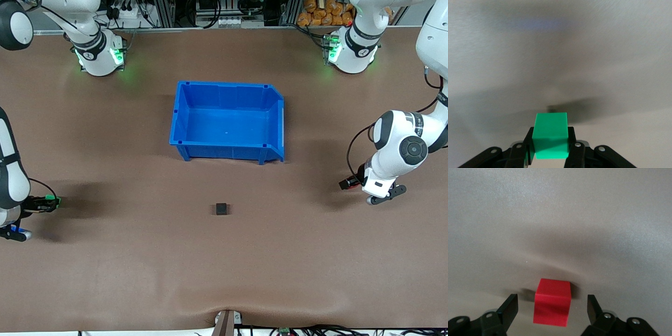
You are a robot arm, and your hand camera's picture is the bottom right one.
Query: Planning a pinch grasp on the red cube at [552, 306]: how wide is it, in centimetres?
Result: It's about 3.3 centimetres across.
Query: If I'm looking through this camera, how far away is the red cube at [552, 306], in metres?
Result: Depth: 0.126 metres.
